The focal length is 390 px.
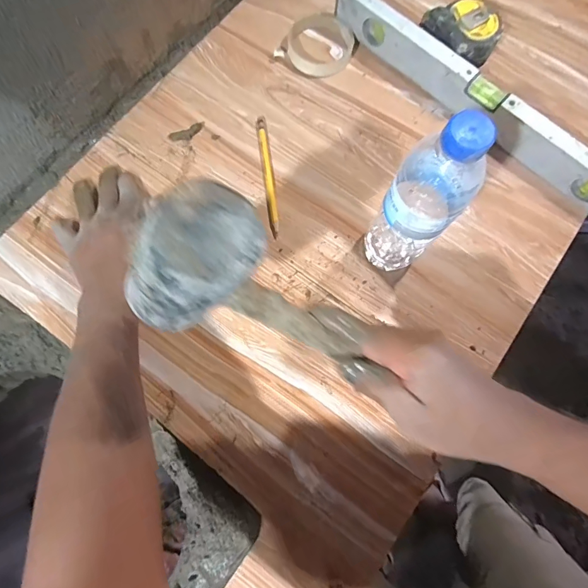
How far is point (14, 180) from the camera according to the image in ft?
1.491

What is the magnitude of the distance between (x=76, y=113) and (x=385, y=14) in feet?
1.314

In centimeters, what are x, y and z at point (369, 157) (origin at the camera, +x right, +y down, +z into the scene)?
(9.6, -17.4, 49.1)

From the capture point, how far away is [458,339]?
1.413 ft

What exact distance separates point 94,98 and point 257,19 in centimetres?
25.4

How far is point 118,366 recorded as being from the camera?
1.012 ft

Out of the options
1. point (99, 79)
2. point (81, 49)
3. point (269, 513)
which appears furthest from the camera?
point (99, 79)

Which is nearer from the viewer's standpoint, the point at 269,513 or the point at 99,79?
the point at 269,513

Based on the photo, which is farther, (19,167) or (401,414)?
(19,167)

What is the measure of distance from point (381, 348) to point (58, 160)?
18.63 inches

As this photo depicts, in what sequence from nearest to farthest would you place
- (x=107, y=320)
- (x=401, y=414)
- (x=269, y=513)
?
1. (x=401, y=414)
2. (x=107, y=320)
3. (x=269, y=513)

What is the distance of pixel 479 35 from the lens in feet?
1.622

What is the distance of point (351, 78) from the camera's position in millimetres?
524

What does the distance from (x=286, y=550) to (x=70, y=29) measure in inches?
22.49

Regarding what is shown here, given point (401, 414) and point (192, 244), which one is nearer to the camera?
point (192, 244)

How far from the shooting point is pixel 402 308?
0.439m

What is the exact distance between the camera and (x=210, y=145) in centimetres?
49.1

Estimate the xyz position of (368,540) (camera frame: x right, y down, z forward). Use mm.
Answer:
(73, 242, 381)

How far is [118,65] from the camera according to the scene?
0.480m

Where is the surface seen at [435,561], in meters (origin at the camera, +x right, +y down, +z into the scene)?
(0.452, 0.853, 1.241)

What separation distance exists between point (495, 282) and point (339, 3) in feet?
1.353

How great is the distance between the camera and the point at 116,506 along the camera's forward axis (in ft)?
0.805

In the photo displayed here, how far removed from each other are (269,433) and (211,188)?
27.7 cm
